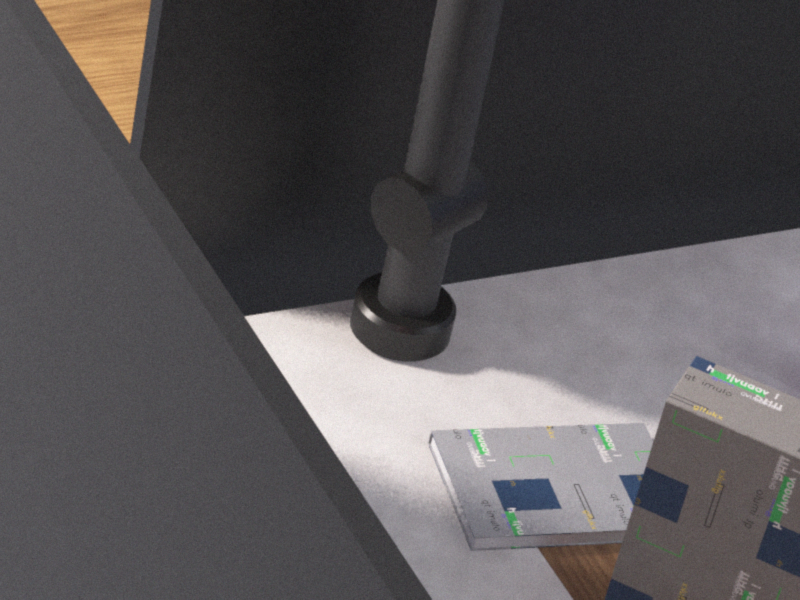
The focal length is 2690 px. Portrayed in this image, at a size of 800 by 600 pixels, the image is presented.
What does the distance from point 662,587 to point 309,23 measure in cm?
53.3

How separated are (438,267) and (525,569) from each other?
0.905 feet

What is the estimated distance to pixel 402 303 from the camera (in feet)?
7.121

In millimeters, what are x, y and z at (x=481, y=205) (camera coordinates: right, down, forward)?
(65, -75, 2141)

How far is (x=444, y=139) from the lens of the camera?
2075 mm

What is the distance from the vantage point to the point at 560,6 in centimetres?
223.7

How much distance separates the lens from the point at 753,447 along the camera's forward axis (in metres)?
1.841

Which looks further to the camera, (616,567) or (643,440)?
(643,440)

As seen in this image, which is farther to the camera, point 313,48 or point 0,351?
point 313,48

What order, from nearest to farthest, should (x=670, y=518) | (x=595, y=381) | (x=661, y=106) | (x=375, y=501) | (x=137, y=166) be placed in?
(x=137, y=166)
(x=670, y=518)
(x=375, y=501)
(x=595, y=381)
(x=661, y=106)

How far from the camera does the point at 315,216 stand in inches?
88.93

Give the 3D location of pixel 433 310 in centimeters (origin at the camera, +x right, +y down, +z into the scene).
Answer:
(2.7, 0.9, 219.1)

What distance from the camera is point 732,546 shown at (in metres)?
1.891

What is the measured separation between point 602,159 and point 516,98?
5.22 inches

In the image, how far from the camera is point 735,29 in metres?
2.349

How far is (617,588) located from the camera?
195.4cm

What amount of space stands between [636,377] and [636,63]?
11.16 inches
